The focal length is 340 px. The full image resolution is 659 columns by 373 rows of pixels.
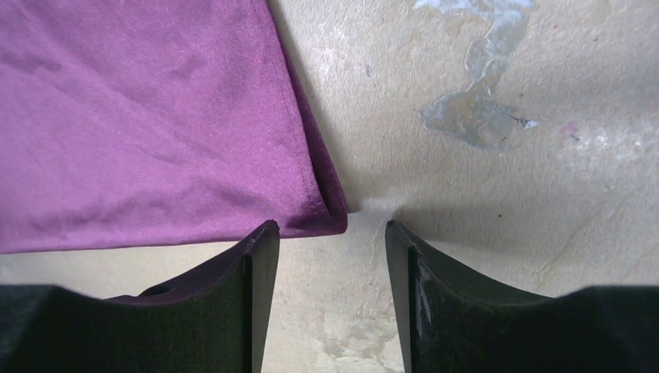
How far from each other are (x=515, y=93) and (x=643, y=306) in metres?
0.093

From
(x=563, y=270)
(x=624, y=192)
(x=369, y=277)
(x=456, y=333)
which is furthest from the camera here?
(x=369, y=277)

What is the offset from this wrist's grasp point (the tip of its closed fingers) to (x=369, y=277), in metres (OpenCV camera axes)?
(0.019, 0.029, 0.024)

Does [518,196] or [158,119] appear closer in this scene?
[518,196]

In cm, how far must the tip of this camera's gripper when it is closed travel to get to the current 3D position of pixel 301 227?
2.7

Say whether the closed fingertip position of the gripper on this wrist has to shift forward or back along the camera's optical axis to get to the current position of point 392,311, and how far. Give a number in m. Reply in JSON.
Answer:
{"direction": "forward", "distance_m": 0.030}

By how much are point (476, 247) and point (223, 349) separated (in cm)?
10.9

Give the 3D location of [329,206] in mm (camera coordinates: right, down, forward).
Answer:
(-3, 7, 159)

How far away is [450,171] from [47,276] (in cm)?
43.8

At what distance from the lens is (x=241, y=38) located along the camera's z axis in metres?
0.136

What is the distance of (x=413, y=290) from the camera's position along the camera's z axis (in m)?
0.098

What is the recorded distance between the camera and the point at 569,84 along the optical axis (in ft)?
0.336

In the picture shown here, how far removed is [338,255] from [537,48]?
122 mm

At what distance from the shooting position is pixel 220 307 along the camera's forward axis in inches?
2.86

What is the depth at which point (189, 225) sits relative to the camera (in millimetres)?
208

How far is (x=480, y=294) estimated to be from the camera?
69mm

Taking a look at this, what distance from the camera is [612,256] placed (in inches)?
4.80

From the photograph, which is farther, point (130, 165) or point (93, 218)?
point (93, 218)

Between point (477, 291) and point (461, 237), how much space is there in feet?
0.243

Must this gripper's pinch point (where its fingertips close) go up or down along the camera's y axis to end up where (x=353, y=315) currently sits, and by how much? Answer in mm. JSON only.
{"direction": "down", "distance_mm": 56}

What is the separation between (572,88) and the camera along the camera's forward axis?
0.336 ft

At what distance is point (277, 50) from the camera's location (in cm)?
13.1

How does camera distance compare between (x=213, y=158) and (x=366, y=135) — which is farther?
(x=213, y=158)

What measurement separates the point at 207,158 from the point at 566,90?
15.8 centimetres

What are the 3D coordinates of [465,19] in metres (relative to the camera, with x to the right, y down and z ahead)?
(0.040, -0.054, 0.105)

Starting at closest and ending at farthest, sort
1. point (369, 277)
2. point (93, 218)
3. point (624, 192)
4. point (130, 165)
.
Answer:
point (624, 192)
point (369, 277)
point (130, 165)
point (93, 218)

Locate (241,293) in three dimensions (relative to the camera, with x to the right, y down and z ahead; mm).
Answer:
(-25, 26, 87)
